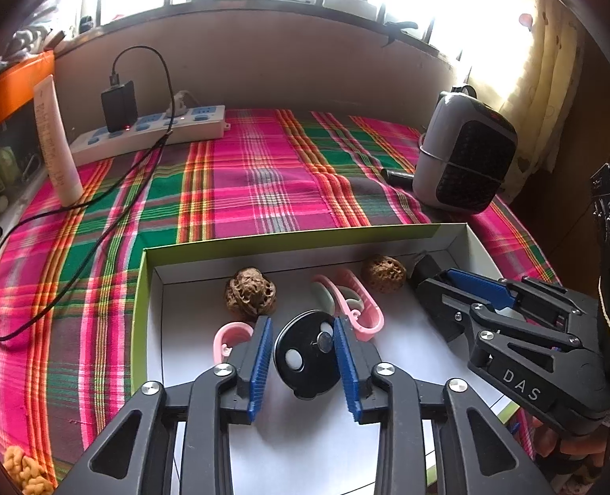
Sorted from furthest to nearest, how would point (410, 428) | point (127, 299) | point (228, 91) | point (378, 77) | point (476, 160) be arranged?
1. point (378, 77)
2. point (228, 91)
3. point (476, 160)
4. point (127, 299)
5. point (410, 428)

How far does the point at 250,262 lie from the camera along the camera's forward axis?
14.3 cm

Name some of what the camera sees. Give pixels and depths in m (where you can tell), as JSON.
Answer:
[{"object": "trailing black cable", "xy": [100, 239]}, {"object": "power strip", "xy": [152, 129], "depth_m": 0.238}, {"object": "small dark tube", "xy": [398, 175], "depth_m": 0.262}, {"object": "white tube", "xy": [54, 141]}, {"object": "black round disc", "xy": [303, 359], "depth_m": 0.101}]

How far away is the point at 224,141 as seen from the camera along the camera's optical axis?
27.2 centimetres

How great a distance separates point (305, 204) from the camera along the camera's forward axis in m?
0.21

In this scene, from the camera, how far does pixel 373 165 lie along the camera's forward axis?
0.29 metres

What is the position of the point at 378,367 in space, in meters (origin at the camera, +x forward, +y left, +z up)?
(0.074, -0.025, -0.041)

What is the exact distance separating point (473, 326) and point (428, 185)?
0.545 ft

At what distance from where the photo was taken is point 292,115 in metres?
0.37

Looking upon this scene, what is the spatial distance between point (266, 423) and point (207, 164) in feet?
0.77

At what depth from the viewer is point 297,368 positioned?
10.1 centimetres

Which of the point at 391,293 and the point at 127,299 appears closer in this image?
the point at 127,299

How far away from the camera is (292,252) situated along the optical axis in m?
0.15

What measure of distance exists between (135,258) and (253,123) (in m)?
0.27

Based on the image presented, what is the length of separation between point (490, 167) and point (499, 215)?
5.73 inches

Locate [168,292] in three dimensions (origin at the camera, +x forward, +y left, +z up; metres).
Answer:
(0.134, 0.085, -0.027)

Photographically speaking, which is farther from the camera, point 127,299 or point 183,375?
point 127,299

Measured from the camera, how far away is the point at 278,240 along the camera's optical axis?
13.7 centimetres
